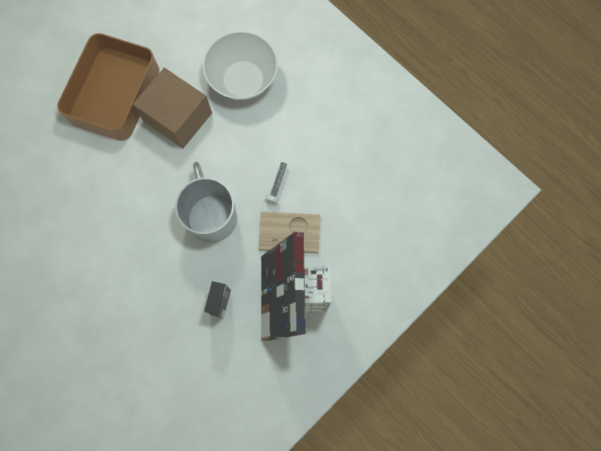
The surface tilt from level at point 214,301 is 0°.
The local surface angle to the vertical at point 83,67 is 0°.
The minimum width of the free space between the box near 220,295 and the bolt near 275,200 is 15.8 cm.
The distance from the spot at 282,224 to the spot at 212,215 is 11.9 cm.
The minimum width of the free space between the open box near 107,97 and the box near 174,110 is 0.9 cm.
